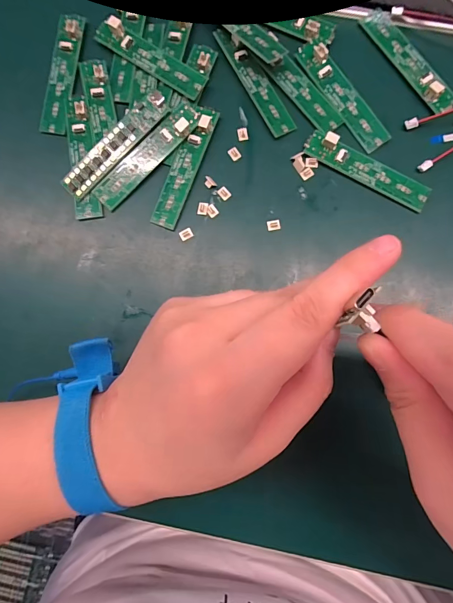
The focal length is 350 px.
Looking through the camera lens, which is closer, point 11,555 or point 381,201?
point 381,201

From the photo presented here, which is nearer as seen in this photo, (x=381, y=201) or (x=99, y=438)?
(x=99, y=438)

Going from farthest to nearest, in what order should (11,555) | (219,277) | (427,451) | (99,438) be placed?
(11,555) → (219,277) → (99,438) → (427,451)

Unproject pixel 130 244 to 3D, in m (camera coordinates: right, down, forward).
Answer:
(-0.062, -0.037, 0.230)

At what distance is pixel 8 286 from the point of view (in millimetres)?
233

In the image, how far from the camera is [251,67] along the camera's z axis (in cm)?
23.5

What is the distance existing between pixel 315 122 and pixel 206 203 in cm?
8.9

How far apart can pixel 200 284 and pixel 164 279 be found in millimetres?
24

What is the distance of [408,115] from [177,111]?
5.93 inches

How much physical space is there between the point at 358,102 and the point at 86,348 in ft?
0.741

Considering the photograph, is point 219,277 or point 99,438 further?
point 219,277

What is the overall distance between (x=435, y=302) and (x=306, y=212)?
99 mm

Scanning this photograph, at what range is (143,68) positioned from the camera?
0.234m

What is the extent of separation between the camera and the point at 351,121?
231mm

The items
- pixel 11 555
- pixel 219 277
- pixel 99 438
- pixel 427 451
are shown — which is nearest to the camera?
pixel 427 451

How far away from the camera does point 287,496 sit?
0.216 meters

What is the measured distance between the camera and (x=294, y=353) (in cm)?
11.4

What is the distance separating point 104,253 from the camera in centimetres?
23.1

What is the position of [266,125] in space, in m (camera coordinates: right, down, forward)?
(0.026, -0.115, 0.232)

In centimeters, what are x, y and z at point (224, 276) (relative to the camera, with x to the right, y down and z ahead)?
(-0.1, -1.6, 22.5)

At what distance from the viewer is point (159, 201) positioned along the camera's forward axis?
9.04 inches

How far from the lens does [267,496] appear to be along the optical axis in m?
0.216
